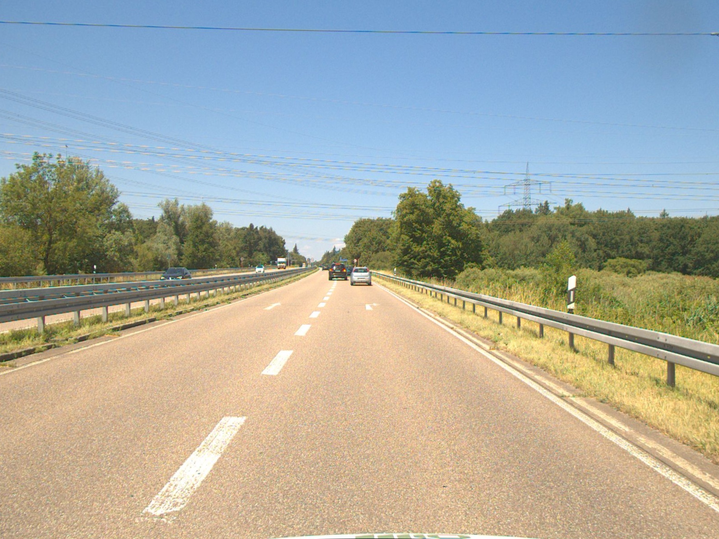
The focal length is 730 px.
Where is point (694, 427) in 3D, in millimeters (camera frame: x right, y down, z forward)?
(3076, 1386, 6602)

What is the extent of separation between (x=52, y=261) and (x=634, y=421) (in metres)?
75.2

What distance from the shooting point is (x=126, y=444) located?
630cm

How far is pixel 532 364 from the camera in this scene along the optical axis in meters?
11.5

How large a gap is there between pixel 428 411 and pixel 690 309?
2108cm

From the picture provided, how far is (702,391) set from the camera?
8385 millimetres

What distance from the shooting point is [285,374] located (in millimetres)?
10387

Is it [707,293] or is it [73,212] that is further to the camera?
[73,212]

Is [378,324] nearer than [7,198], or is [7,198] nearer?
[378,324]

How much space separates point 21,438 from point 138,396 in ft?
7.04

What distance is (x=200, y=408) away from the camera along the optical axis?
7936 mm

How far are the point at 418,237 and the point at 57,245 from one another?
36240 millimetres

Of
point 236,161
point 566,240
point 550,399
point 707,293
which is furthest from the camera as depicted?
point 236,161

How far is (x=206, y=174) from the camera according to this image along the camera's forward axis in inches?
2527

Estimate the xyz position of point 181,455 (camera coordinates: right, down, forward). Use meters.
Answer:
(-1.45, 1.44, 5.94)

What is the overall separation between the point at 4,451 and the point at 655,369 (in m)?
8.24

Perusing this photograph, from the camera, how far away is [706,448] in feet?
20.0

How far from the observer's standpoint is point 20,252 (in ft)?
198

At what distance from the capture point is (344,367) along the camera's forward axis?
1117cm

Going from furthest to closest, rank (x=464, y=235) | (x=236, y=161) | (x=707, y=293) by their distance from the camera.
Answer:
(x=464, y=235) → (x=236, y=161) → (x=707, y=293)

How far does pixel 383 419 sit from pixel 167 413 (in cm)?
225

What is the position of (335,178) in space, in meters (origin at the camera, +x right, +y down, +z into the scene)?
(-2.05, -7.63, 63.72)

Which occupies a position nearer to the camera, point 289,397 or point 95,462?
point 95,462
